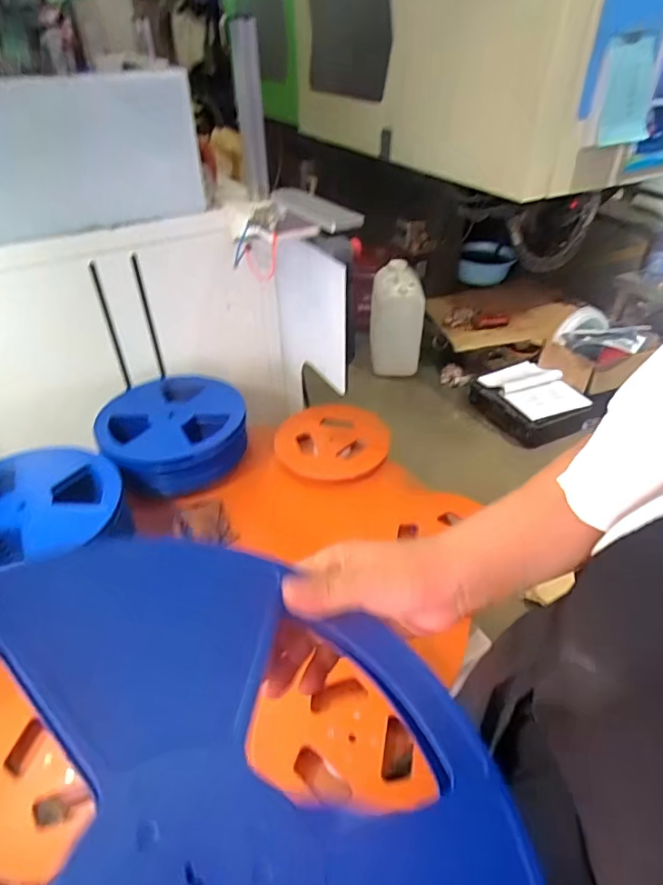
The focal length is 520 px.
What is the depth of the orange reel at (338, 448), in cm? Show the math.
Edges: (273, 443), (390, 443)
Real span ≈ 27.6 cm
Span in the image = 390 - 273 = 117 px
Distance = focal length · real span / span in the image = 520 · 27.6 / 117 = 122.7 cm
